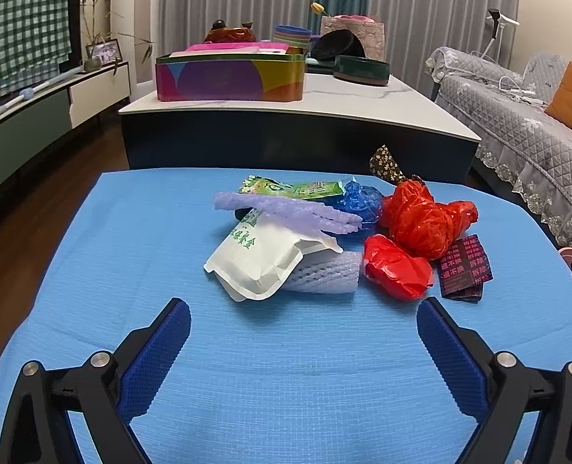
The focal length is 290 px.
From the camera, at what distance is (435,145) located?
0.375 meters

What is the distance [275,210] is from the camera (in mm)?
251

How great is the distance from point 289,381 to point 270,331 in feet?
0.155

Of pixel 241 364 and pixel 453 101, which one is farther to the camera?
pixel 453 101

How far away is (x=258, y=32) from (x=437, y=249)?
2.134 meters

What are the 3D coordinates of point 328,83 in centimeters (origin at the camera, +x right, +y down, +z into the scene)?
(8.9, -32.0, 55.6)

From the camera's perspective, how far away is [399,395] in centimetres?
18.3

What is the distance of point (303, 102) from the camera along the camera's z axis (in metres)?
0.407

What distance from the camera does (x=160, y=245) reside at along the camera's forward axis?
0.300 m

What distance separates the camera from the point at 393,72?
184.8 cm

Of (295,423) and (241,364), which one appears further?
(241,364)

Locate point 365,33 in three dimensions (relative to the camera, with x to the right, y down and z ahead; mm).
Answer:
(241, -625, 716)

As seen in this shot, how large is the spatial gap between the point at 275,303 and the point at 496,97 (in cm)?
135.1

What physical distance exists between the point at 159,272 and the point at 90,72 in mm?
1564

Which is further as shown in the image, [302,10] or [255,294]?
[302,10]

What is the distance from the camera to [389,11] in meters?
1.538

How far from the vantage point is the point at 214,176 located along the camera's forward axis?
41.6cm

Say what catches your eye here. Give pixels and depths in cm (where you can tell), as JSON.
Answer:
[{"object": "blue mat", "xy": [305, 381], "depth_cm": 19.6}, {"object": "white paper pouch", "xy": [258, 260], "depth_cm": 22.5}, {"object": "white foam net sleeve", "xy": [328, 277]}, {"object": "blue crumpled bag", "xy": [361, 202], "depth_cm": 30.2}, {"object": "green wrapper", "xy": [291, 188], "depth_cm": 34.1}]
